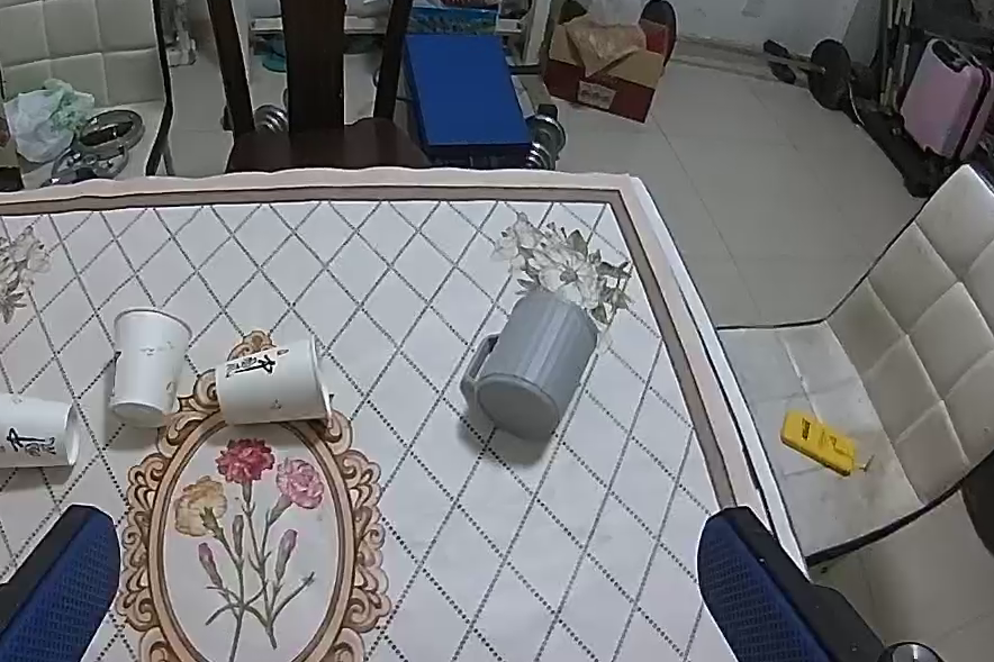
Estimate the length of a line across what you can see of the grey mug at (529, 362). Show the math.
Physical size ≈ 12.2 cm
Edge pixels: (497, 424), (563, 299)
Apparent size = √((563 − 497)² + (424 − 299)²) = 141 px
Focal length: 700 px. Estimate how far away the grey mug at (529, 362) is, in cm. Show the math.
Distance = focal length × physical size / apparent size = 700 × 12.2 / 141 = 60.6 cm
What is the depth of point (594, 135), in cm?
215.9
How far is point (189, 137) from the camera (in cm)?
199.7
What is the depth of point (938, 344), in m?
0.859
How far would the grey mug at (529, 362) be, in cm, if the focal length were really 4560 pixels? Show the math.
Distance = focal length × physical size / apparent size = 4560 × 12.2 / 141 = 394.6 cm
